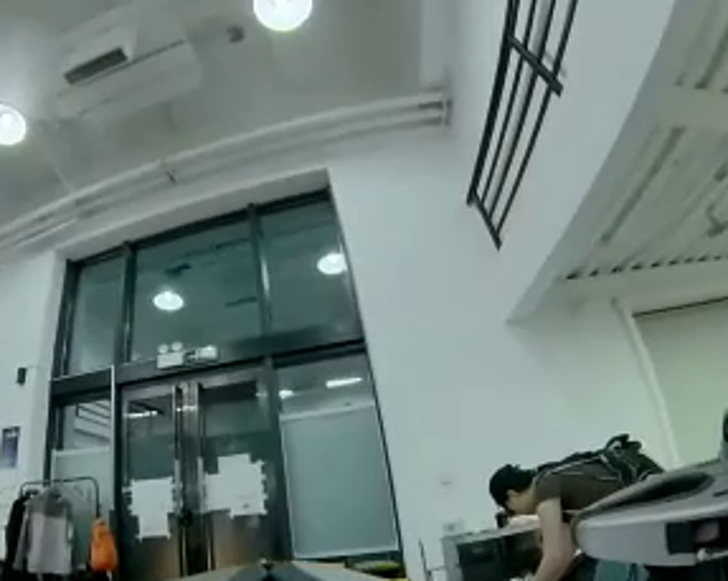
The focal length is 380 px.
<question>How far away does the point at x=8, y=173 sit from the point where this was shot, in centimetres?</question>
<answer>344.9 centimetres</answer>
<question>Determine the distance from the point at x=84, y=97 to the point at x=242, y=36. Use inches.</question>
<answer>66.7 inches</answer>
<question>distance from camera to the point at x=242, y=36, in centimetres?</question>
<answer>353.1 centimetres</answer>
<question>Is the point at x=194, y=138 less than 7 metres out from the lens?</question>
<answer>Yes</answer>
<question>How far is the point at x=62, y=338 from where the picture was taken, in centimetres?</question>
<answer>357.6 centimetres</answer>
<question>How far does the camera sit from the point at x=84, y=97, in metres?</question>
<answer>3.175 metres</answer>
